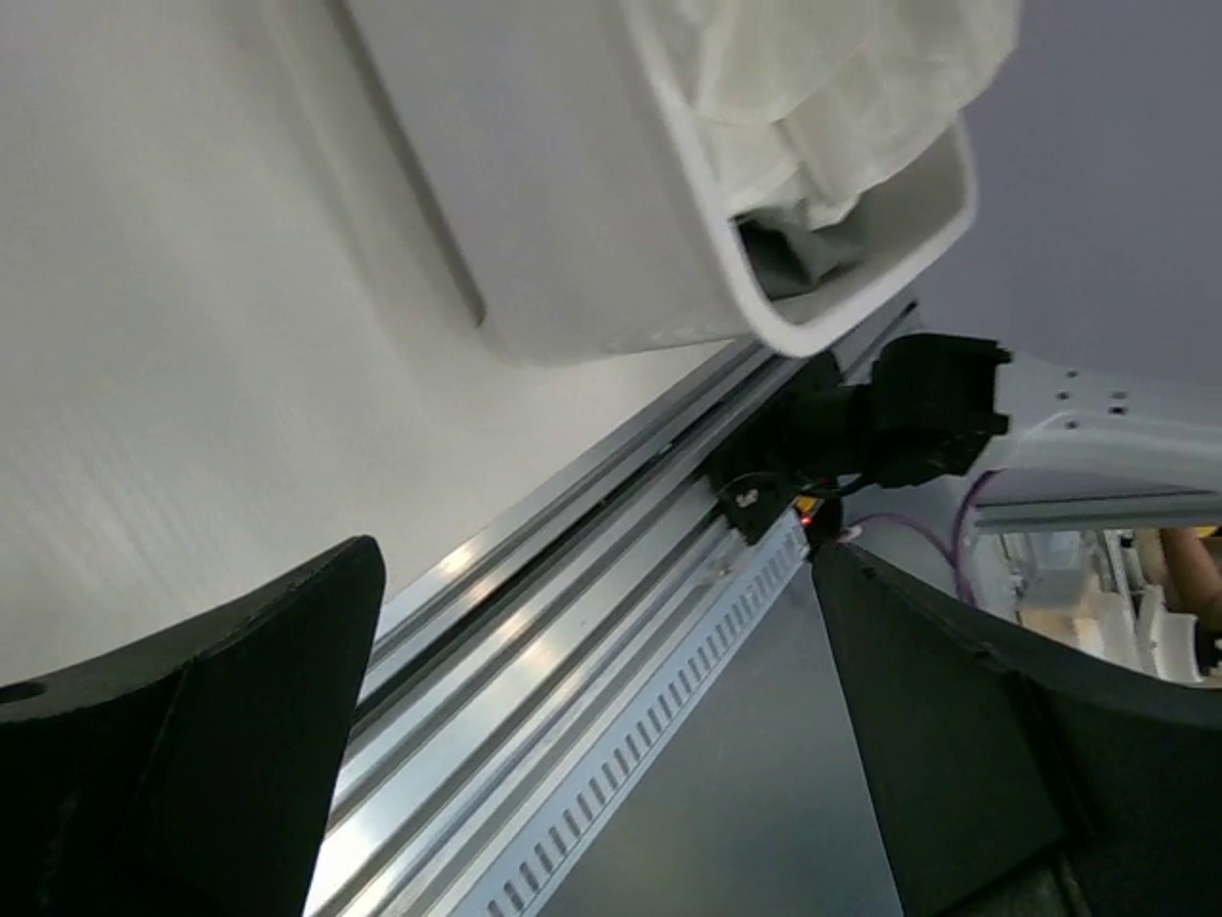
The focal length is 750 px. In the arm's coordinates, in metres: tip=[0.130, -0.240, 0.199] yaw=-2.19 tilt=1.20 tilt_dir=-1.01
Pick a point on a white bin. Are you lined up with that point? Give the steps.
White bin: at (569, 176)
Spot straight below the gripper: (254, 573)
Offset right in the image ≈ 0.056 m
Offset up in the image ≈ 0.142 m
Image right, in the arm's axes = (cos(yaw), sin(yaw)) = (cos(-2.19), sin(-2.19)) = (-0.580, -0.814)
Image up, in the arm's axes = (-sin(yaw), cos(yaw)) = (0.814, -0.580)
Move = offset right × image right + offset up × image up = 0.056 × (-0.580, -0.814) + 0.142 × (0.814, -0.580) = (0.083, -0.128) m
Goal = tip + move = (0.130, -0.240) + (0.083, -0.128) = (0.213, -0.368) m
Length of the move = √(0.083² + (-0.128)²) = 0.153 m
Lined up (within 0.02 m)? 0.153 ≥ 0.02, so no
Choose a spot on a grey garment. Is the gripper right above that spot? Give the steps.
Grey garment: at (791, 256)
Spot straight below the gripper: (254, 573)
Offset right in the image ≈ 0.170 m
Offset up in the image ≈ 0.144 m
Image right, in the arm's axes = (cos(yaw), sin(yaw)) = (cos(-2.19), sin(-2.19)) = (-0.580, -0.814)
Image up, in the arm's axes = (-sin(yaw), cos(yaw)) = (0.814, -0.580)
Move = offset right × image right + offset up × image up = 0.170 × (-0.580, -0.814) + 0.144 × (0.814, -0.580) = (0.019, -0.222) m
Goal = tip + move = (0.130, -0.240) + (0.019, -0.222) = (0.149, -0.462) m
Length of the move = √(0.019² + (-0.222)²) = 0.223 m
Lined up (within 0.02 m)? 0.223 ≥ 0.02, so no
